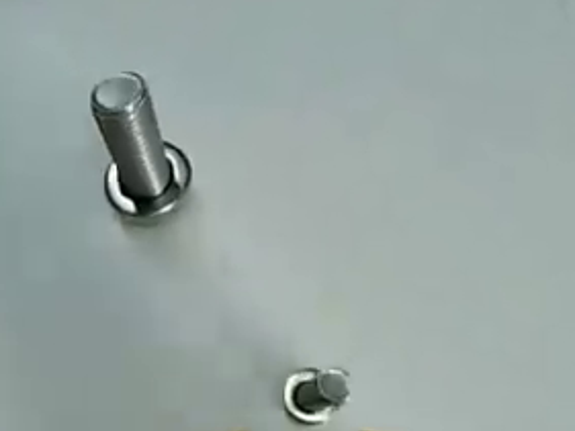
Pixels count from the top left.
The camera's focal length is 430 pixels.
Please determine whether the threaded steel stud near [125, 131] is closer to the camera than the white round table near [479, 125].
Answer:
yep
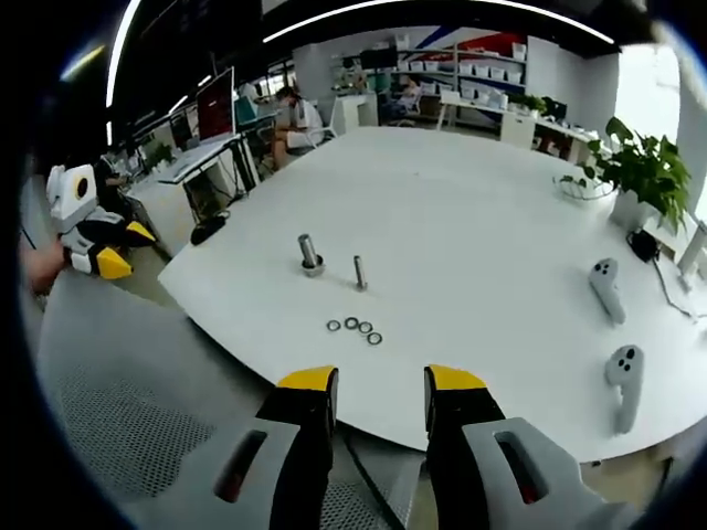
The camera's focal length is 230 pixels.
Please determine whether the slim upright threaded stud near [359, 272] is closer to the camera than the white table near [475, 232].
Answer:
yep
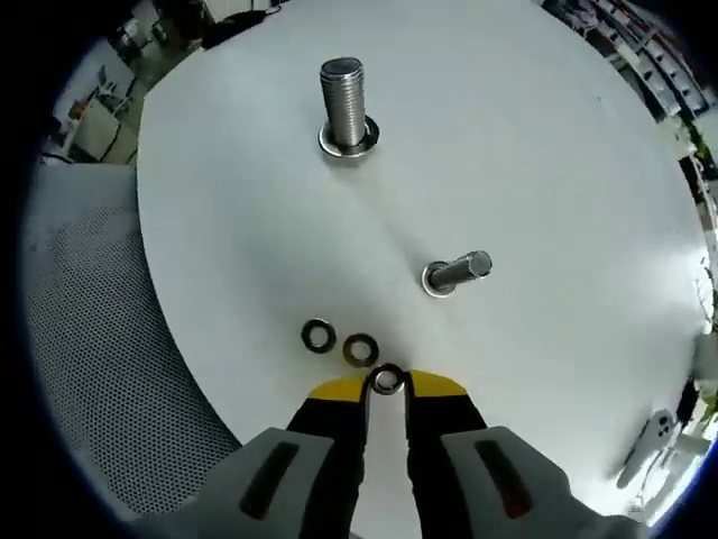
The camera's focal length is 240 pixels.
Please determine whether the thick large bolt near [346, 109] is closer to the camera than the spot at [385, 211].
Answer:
yep
